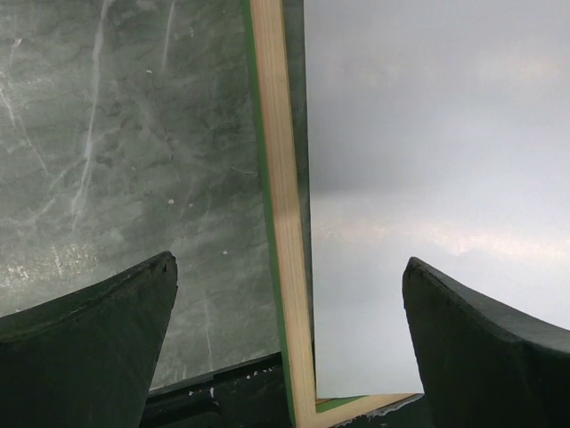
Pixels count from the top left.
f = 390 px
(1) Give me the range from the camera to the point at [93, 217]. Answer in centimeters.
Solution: 20.9 cm
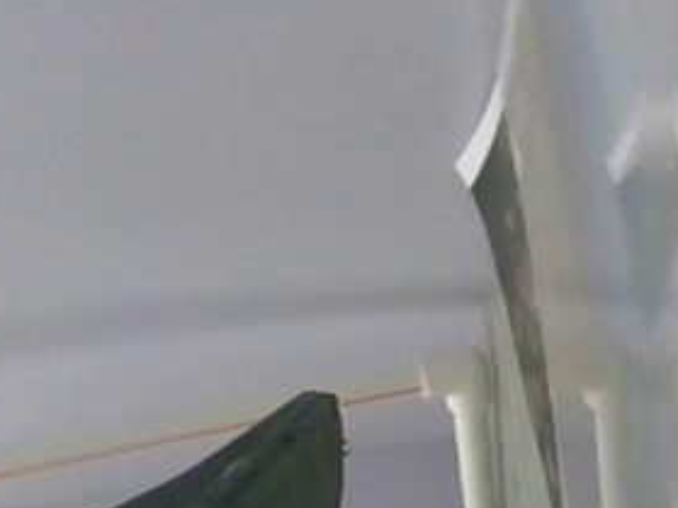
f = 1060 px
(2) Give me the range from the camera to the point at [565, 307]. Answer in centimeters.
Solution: 45.7 cm
